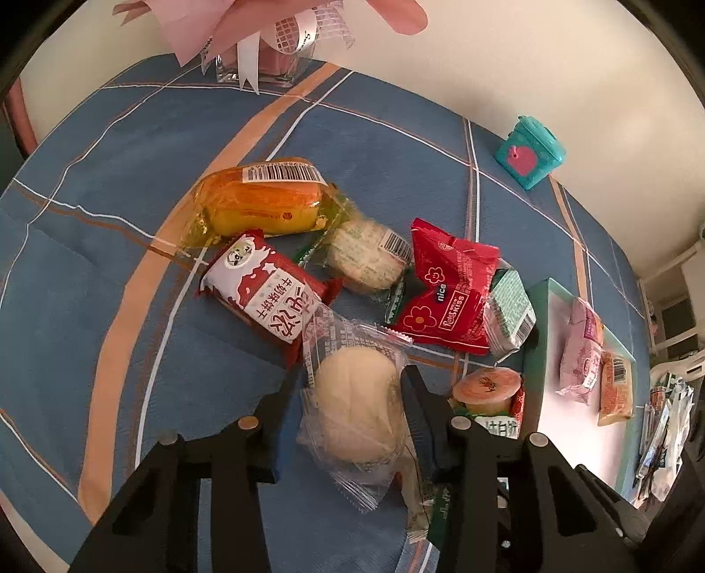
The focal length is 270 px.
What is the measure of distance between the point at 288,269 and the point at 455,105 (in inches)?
16.04

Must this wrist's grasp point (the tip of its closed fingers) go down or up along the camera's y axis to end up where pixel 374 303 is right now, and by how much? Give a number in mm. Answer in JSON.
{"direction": "up", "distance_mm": 34}

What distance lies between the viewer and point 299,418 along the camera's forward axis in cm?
10.1

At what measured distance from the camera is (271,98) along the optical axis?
0.23 metres

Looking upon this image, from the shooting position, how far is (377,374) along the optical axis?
0.12 metres

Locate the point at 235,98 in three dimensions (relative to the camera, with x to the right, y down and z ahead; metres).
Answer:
(-0.134, -0.236, 0.223)

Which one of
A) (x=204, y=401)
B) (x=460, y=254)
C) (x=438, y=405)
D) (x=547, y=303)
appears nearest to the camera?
(x=438, y=405)

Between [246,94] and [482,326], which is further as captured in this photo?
[246,94]

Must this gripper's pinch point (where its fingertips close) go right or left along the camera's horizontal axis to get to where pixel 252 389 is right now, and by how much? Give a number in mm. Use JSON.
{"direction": "left", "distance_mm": 56}

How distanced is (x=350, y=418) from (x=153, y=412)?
0.387 ft

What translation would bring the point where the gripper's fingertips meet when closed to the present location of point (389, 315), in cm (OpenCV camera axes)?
(2.4, -2.7, 4.2)

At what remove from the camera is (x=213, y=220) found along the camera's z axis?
14.1 cm

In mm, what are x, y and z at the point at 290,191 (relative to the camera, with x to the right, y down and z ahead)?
(-35, -64, 143)

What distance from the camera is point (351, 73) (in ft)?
1.00

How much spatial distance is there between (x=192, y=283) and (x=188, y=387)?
2.55 inches

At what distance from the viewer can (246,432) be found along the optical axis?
7.3 cm

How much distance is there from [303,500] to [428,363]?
4.74 inches

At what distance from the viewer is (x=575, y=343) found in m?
0.19

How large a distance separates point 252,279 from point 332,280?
0.153 ft

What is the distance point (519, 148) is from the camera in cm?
27.1

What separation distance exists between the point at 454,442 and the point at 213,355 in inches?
5.22

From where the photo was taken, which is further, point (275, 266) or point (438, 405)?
point (275, 266)

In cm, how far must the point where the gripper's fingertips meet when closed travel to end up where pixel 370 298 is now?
5.9

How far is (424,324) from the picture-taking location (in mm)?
163

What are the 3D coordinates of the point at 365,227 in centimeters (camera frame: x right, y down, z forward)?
(0.9, -5.0, 17.6)

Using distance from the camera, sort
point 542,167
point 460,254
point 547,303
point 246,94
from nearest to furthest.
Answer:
point 460,254 → point 547,303 → point 246,94 → point 542,167

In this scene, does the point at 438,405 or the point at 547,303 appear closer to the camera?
the point at 438,405
